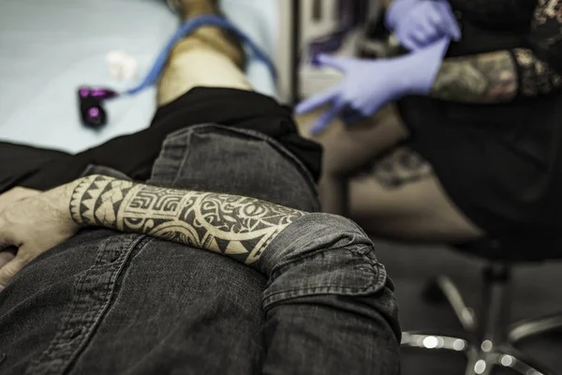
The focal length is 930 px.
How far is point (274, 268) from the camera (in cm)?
88.0
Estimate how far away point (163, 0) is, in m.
1.564
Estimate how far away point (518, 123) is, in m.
1.191
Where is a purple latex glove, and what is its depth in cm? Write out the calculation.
Position in the image: (376, 83)
Opposite edges: (297, 112), (445, 52)
Size in the image = √((445 - 297)² + (112 - 52)²) = 160 px
Actual size ≈ 21.0 cm
Depth = focal length × actual size / size in the image = 930 × 21.0 / 160 = 122.1 cm
